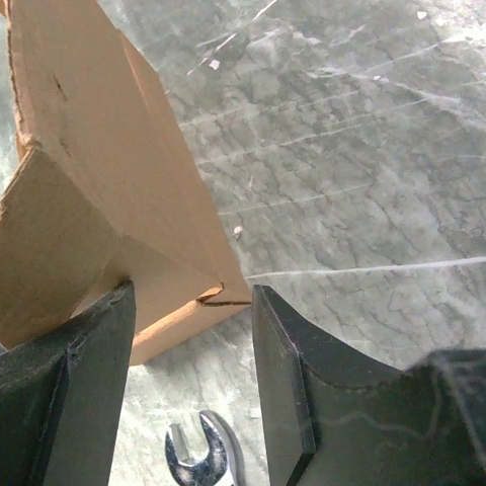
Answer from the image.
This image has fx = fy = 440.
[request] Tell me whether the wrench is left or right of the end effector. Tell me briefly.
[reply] That's right.
